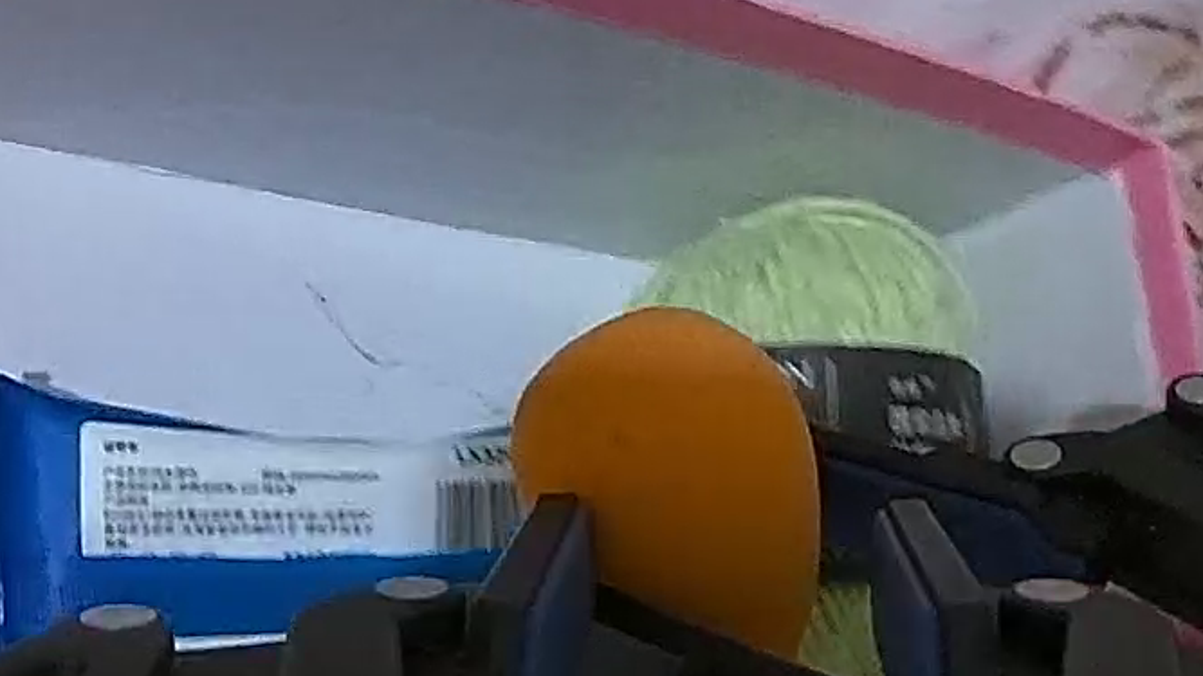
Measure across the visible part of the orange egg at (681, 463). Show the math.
Real size ≈ 3.4 cm
Opposite edges: (631, 595), (733, 331)
Apparent size = √((733 - 631)² + (595 - 331)²) = 283 px
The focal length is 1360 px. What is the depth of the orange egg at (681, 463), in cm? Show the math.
Distance = focal length × real size / apparent size = 1360 × 3.4 / 283 = 16.3 cm
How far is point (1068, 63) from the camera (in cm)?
25.5
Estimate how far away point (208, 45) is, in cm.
19.1
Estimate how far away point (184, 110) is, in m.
0.21
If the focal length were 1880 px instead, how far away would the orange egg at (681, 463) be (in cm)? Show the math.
Distance = focal length × real size / apparent size = 1880 × 3.4 / 283 = 22.6 cm
